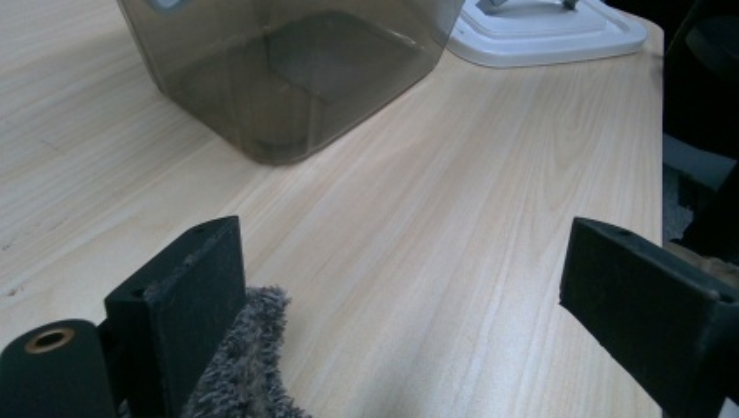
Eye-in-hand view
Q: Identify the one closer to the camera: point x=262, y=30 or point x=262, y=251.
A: point x=262, y=30
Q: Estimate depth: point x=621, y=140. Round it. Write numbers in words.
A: twenty-nine centimetres
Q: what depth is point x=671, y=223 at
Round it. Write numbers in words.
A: one hundred twenty-three centimetres
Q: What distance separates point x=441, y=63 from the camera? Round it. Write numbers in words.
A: thirty-two centimetres
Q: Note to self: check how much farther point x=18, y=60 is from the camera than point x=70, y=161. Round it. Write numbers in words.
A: four centimetres
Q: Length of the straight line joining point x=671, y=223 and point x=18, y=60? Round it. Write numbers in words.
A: one hundred fifty-eight centimetres
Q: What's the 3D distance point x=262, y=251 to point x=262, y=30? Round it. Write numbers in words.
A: ten centimetres
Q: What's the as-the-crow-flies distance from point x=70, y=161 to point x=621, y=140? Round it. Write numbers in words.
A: thirty-seven centimetres
